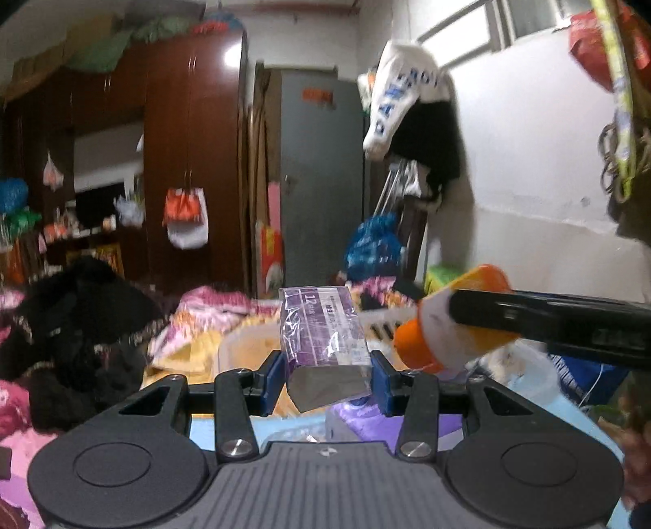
Give me the depth of pixel (304,329). Give it in meters.

0.15 m

is there a brown wardrobe here
(yes/no)

Yes

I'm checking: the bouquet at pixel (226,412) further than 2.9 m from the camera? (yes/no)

Can't see any bouquet

What's the straight distance from the grey door at pixel (321,179) over to pixel (130,165) (meters)?

1.86 m

